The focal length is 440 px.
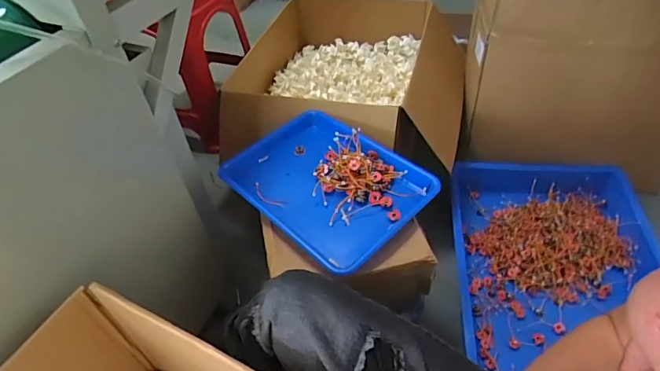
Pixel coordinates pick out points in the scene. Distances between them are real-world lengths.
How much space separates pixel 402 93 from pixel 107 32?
0.810m

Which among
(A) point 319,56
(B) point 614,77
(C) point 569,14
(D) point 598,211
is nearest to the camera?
(C) point 569,14

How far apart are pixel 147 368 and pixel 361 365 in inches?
15.41

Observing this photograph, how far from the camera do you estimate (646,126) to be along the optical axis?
104.2 centimetres

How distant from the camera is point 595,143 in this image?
109.5 centimetres

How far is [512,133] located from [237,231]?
75.2 cm

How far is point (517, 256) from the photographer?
99.9cm

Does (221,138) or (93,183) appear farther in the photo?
(221,138)

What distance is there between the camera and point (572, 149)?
112.3 cm

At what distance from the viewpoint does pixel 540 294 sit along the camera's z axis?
952 mm

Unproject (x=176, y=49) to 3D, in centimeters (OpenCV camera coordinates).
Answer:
(-39.3, -34.9, 112.7)

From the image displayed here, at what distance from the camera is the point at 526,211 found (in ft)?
3.549

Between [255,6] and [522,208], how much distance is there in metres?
1.688

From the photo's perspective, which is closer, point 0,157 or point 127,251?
point 0,157

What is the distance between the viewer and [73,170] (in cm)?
68.9

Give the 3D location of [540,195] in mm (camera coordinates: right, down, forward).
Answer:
(548, 26, 1150)

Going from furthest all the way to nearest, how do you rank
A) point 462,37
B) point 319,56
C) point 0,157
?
point 462,37 → point 319,56 → point 0,157

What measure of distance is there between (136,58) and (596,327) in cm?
67.0

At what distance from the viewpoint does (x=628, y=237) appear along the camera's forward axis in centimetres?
100.2

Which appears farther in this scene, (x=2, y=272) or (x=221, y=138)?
(x=221, y=138)

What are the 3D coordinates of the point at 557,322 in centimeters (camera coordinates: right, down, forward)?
(47.0, 28.3, 91.1)

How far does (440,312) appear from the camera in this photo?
3.245 feet

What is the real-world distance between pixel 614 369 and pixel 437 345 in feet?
0.588
